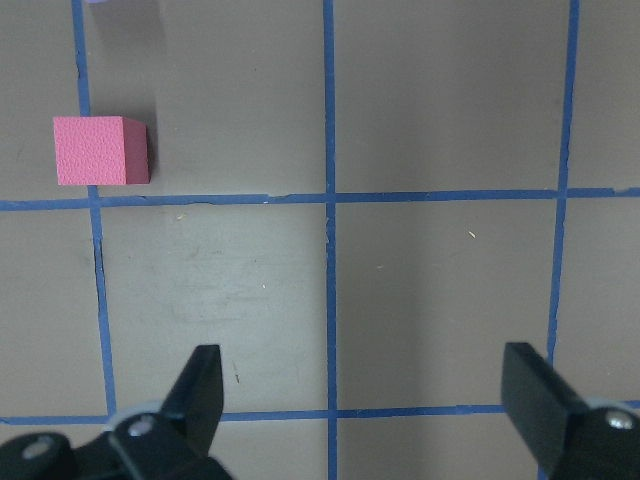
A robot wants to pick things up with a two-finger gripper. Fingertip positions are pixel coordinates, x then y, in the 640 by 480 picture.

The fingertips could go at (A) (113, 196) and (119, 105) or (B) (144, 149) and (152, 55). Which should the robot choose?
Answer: A

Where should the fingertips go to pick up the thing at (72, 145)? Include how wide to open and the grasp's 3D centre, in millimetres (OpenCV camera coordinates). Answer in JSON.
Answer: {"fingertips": [[107, 106], [113, 194]], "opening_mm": 81, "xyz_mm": [-204, -81, 437]}

